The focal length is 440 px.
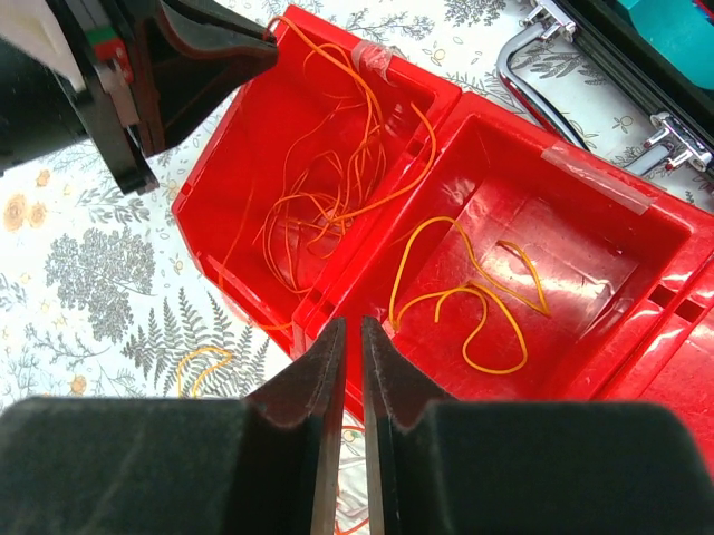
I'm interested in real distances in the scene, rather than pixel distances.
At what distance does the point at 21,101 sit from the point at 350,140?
20.3 cm

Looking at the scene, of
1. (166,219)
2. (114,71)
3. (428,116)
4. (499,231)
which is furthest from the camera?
(166,219)

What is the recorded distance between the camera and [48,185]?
0.450 m

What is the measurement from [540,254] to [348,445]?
0.173 m

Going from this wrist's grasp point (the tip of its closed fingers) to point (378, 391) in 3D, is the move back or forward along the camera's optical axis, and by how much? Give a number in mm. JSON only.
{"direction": "back", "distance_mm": 61}

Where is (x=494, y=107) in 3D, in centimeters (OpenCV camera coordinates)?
(6.2, -7.4, 19.6)

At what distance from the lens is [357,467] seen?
289mm

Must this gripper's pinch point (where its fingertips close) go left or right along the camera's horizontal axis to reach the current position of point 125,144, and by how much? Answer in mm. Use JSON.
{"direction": "left", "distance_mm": 86}

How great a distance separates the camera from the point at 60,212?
438mm

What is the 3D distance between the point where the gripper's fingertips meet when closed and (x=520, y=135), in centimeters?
11.4

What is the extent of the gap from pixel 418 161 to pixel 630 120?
0.133 meters

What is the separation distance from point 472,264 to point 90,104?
208mm

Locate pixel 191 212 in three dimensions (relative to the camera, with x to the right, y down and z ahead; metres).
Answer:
(-0.104, -0.038, 0.273)

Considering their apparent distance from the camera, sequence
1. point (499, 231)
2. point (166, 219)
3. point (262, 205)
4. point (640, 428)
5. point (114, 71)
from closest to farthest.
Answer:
point (640, 428), point (114, 71), point (499, 231), point (262, 205), point (166, 219)

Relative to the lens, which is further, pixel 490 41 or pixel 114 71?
pixel 490 41

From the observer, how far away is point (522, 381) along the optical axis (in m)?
0.250

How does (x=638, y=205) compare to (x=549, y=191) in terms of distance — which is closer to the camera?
(x=638, y=205)

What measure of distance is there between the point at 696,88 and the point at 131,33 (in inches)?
9.22

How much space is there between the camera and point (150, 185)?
194mm

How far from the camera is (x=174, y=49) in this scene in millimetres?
160

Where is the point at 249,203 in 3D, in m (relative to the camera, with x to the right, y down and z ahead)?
(-0.076, -0.048, 0.306)

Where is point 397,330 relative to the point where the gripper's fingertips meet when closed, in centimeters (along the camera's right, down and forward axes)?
(2.7, 1.8, 12.9)

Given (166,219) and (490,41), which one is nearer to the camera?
(490,41)

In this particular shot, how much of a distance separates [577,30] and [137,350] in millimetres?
394

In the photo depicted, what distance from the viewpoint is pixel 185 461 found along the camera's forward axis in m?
0.036

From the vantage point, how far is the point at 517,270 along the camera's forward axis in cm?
25.7

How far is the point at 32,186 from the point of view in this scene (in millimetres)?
460
